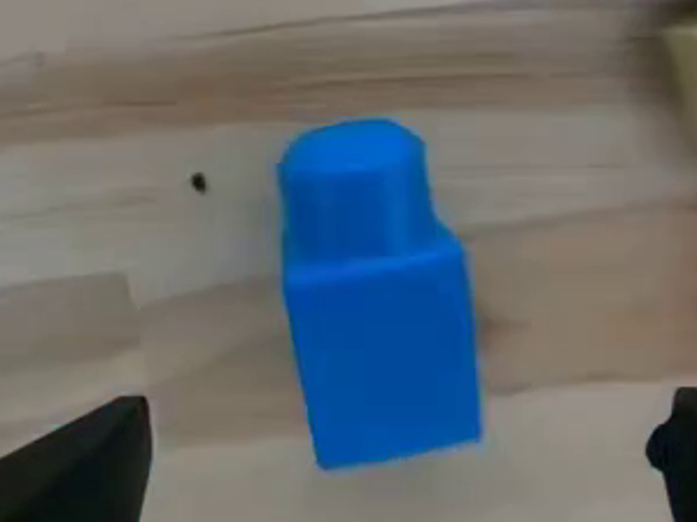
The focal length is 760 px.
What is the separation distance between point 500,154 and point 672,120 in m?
0.035

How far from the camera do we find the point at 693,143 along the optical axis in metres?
0.155

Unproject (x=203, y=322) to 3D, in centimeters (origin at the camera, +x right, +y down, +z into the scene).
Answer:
(-3.0, 1.3, 15.7)

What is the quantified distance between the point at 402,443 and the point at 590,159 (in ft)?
0.227

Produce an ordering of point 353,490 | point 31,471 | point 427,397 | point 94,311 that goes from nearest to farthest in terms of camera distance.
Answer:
1. point 31,471
2. point 427,397
3. point 94,311
4. point 353,490

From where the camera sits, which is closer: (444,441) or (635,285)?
(444,441)

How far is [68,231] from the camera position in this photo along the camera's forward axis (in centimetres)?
14.8

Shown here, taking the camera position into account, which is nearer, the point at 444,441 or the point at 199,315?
the point at 444,441

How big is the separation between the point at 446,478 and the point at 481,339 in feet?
0.119

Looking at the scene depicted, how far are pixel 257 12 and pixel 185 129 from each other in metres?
0.025

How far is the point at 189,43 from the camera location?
0.457 feet

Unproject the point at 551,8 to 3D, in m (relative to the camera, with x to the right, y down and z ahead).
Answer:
(0.038, -0.047, 0.144)

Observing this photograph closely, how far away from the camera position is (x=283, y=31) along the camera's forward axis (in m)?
0.140

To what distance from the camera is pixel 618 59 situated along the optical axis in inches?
5.84

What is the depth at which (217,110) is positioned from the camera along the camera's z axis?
0.471 ft

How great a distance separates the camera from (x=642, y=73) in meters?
0.150

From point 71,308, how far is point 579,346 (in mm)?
109

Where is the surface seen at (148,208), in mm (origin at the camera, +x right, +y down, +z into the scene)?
(-39, -10, 148)

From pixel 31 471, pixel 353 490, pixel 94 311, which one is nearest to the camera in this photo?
pixel 31 471

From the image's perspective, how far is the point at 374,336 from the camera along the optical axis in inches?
4.95

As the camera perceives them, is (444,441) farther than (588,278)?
No

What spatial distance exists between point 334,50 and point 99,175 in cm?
5.1

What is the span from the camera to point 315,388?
12.8cm
